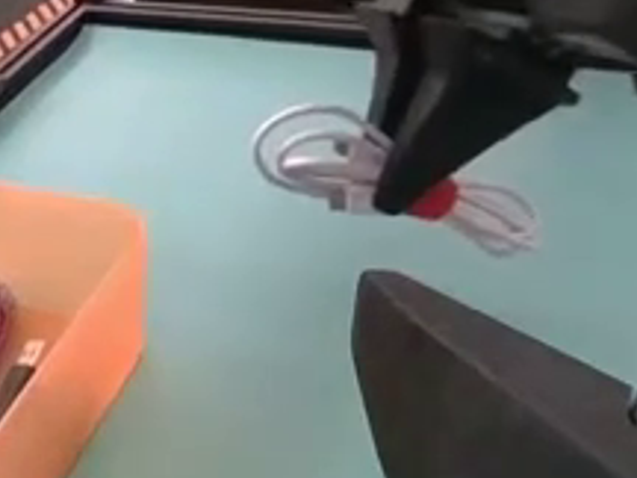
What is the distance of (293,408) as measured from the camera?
0.404m

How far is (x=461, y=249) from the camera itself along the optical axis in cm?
48.1

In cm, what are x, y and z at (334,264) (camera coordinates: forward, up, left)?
(47.5, -1.1, -0.6)

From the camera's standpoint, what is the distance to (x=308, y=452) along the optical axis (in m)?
0.388

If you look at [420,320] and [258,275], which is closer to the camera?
[420,320]

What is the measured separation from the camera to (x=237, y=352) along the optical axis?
16.89 inches

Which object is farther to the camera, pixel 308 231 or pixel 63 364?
pixel 308 231

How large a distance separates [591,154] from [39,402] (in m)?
0.324

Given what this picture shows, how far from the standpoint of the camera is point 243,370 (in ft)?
1.382

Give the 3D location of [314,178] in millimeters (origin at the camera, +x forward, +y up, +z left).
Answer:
(400, 25, 3)

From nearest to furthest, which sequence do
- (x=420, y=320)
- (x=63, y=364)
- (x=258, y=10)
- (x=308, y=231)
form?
(x=420, y=320)
(x=63, y=364)
(x=308, y=231)
(x=258, y=10)

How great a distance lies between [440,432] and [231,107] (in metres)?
0.506

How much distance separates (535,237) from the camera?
47.6 cm

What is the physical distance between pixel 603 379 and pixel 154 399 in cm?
33.8

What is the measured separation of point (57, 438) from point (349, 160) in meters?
0.156

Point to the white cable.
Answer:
[319, 154]

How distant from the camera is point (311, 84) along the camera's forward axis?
60.4 cm

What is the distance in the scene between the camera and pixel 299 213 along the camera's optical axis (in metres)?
0.504
